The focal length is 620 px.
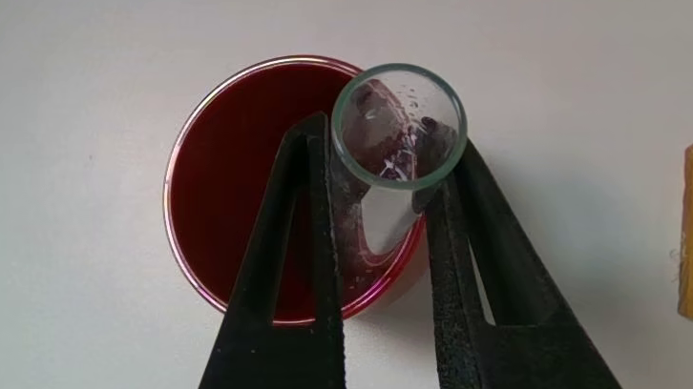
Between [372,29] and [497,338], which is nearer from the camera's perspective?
[497,338]

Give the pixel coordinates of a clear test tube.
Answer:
(396, 128)

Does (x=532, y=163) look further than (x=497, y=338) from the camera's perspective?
Yes

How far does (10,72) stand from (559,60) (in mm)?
287

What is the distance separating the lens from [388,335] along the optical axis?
0.854 ft

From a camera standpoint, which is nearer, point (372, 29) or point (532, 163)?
point (532, 163)

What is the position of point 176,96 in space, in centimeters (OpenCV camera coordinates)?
(-8.6, -4.9, 30.4)

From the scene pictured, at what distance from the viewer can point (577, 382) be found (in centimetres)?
7.5

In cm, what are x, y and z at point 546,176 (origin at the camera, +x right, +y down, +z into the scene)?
(8.2, -0.8, 25.6)

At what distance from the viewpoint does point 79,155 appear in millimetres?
312

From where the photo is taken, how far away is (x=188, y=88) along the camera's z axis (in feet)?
0.99

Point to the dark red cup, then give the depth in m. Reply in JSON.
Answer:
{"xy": [231, 200], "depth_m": 0.219}

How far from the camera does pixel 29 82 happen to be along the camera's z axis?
0.33 metres

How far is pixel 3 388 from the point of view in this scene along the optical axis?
0.30 metres

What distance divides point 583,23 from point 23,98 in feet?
0.94

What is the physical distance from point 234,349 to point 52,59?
0.986 feet

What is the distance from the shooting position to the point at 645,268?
0.24 meters

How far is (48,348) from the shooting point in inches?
11.74
